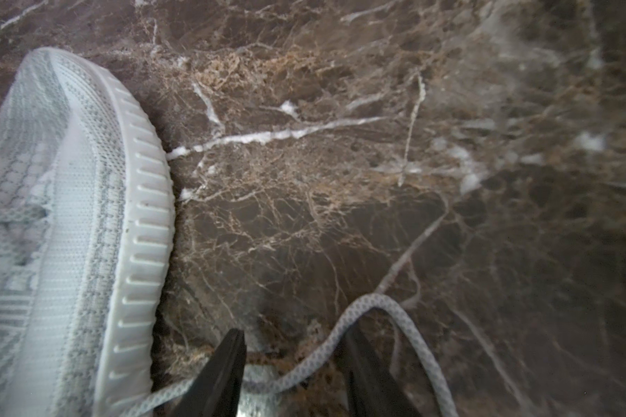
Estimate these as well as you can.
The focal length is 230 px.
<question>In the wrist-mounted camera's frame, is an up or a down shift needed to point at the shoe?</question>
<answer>up</answer>
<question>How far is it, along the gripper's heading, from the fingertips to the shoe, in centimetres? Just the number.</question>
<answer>2.0</answer>
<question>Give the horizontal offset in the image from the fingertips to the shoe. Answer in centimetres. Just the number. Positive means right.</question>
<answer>-9.5</answer>
